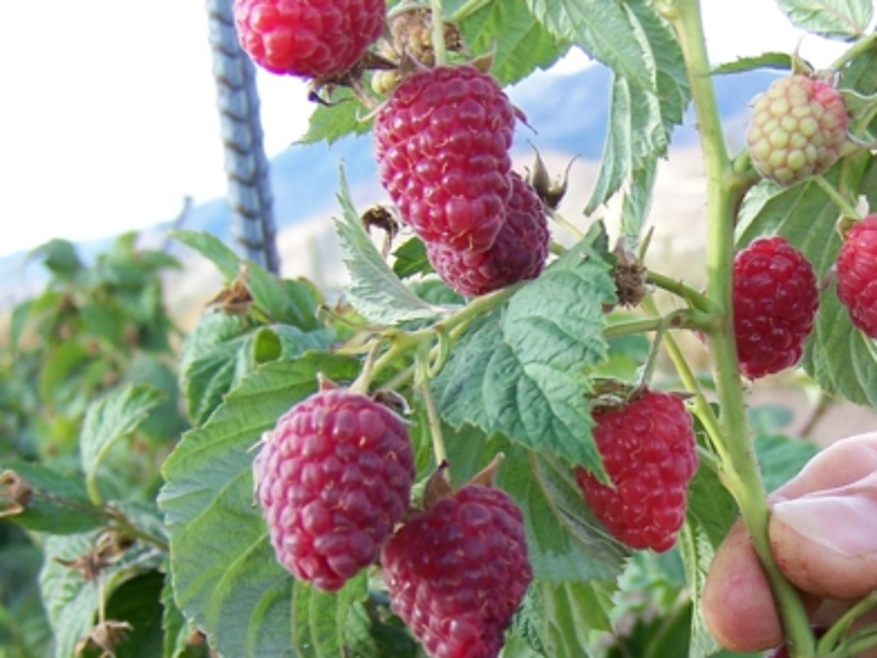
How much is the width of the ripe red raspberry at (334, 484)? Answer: 0.019 metres
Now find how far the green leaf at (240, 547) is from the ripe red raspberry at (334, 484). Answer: 0.048 metres
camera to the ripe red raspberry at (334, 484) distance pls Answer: 0.294 metres
